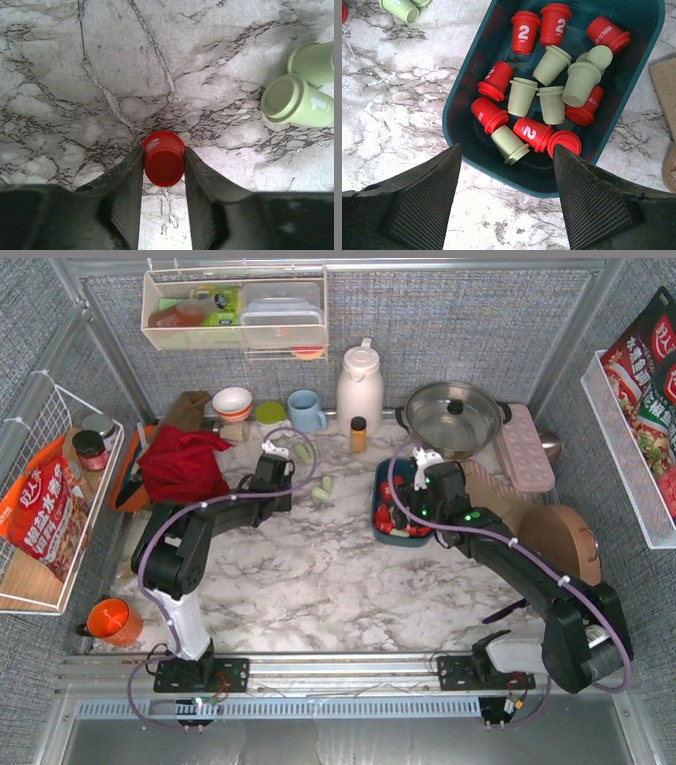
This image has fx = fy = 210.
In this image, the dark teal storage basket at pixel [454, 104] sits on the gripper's left.
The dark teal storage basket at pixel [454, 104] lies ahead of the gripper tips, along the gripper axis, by 8.0 centimeters.
